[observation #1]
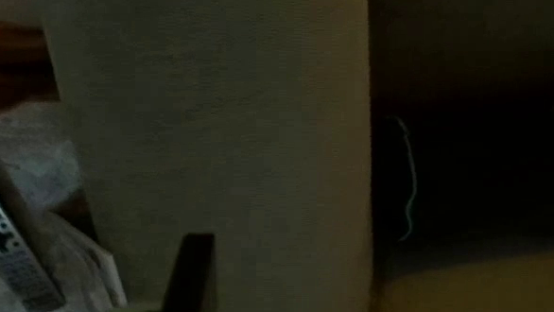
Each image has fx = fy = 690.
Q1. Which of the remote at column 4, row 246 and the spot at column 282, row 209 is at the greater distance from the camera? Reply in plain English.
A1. The remote at column 4, row 246, it's more distant.

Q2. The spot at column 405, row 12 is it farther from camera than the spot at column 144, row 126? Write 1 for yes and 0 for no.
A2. 1

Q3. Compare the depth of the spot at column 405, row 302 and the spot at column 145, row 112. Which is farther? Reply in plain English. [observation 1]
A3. The farther one is the spot at column 405, row 302.

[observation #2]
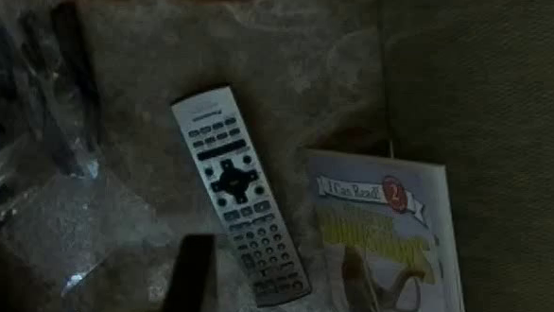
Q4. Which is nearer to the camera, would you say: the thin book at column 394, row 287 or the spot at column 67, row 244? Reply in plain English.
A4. The thin book at column 394, row 287, it seems.

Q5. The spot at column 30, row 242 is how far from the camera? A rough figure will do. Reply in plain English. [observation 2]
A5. I'd say 0.59 m.

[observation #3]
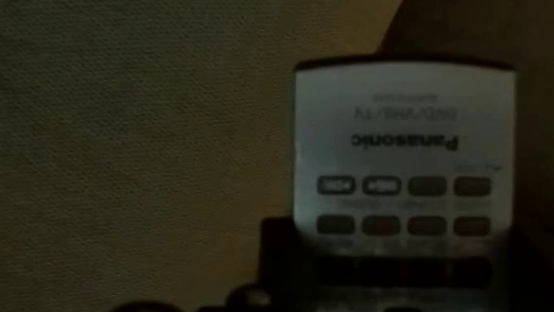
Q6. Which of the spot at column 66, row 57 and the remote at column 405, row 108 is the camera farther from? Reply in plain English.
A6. The spot at column 66, row 57.

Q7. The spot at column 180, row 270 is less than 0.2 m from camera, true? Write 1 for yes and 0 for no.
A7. 0

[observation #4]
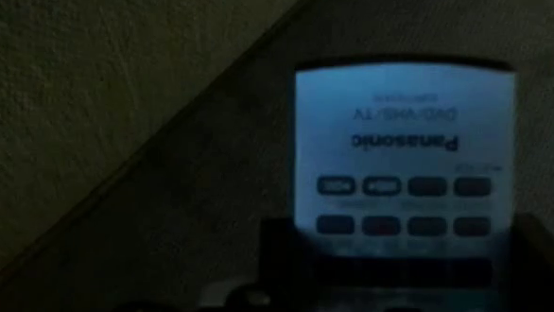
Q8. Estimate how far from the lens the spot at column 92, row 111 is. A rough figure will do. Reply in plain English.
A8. Estimated at 0.30 m.

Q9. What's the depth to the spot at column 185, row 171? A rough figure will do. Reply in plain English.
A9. 0.36 m, roughly.

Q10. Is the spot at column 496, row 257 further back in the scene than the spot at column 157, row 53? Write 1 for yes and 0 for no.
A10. 0

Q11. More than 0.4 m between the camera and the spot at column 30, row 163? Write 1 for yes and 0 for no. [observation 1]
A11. 1

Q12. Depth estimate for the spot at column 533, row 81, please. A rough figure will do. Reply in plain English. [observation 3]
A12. The camera is 0.65 m from the spot at column 533, row 81.

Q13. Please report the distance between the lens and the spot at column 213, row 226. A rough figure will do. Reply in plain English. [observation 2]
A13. I'd estimate 0.58 m.

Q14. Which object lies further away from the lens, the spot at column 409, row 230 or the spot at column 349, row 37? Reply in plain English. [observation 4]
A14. The spot at column 349, row 37, it's more distant.

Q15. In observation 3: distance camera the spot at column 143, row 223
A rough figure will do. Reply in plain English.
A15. That's 0.42 m.

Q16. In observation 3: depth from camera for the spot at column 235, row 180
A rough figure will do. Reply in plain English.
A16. 0.45 m from the camera.

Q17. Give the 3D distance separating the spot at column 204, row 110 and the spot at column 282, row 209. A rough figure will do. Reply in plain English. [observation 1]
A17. 0.13 m or so.

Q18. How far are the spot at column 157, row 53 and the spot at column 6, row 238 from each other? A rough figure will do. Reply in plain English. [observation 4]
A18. Somewhere around 0.11 m.

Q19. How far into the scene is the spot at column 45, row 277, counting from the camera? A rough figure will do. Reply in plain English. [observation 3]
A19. I'd say 0.41 m.

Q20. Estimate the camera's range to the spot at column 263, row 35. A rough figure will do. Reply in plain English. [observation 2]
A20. Somewhere near 0.53 m.

